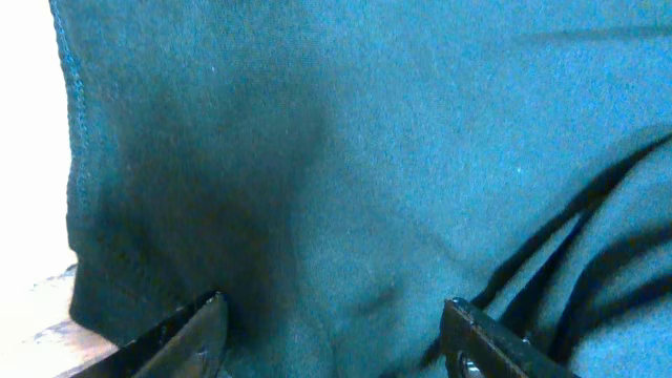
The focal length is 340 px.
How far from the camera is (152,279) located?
0.342 feet

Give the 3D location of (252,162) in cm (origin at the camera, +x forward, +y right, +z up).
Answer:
(10.8, -2.7, 0.9)

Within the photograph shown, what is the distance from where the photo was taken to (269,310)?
109mm

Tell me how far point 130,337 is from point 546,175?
161mm

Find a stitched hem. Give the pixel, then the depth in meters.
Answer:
[75,135], 0.100 meters

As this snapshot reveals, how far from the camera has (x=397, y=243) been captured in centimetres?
12.0

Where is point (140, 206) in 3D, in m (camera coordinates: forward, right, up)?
(0.104, -0.060, -0.005)

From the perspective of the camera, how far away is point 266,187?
10.8 centimetres

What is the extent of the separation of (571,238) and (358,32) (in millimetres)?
118

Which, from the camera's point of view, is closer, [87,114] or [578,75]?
[87,114]

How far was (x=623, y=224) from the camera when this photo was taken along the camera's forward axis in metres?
0.140

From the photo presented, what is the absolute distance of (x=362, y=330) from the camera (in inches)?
4.60

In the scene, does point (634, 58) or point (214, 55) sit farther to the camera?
point (634, 58)

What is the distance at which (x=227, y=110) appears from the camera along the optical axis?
10.6 cm

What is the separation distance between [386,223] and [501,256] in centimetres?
5.1

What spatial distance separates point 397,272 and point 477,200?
42mm

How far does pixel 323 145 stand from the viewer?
0.112 metres

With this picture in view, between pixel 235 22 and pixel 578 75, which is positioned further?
pixel 578 75
